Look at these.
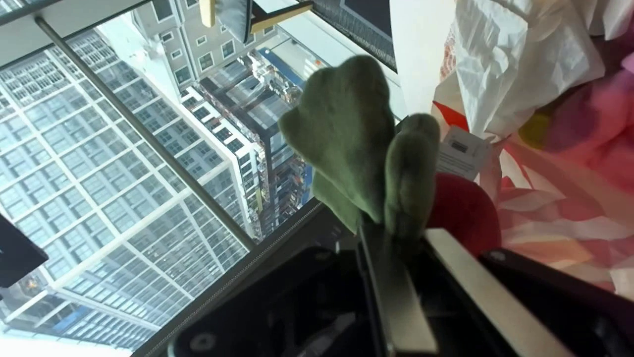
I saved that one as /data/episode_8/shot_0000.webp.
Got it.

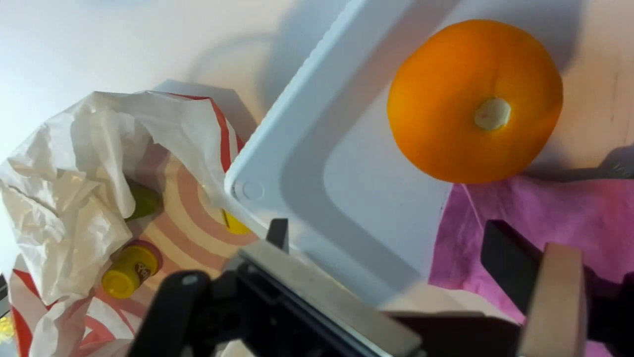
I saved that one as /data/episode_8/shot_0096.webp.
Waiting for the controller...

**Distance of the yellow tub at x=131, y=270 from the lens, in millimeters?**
roughly 413mm

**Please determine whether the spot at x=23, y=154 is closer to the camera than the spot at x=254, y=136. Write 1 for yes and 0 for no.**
0

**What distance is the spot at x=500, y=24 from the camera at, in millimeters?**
roughly 148mm

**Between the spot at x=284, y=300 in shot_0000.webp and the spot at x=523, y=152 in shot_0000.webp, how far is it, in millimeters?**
roughly 371mm

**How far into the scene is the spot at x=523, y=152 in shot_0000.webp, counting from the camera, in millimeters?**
roughly 383mm

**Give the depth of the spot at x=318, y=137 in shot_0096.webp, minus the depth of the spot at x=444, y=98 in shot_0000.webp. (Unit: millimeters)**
-123mm

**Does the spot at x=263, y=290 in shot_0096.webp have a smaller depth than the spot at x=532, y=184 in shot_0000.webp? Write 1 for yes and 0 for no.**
1

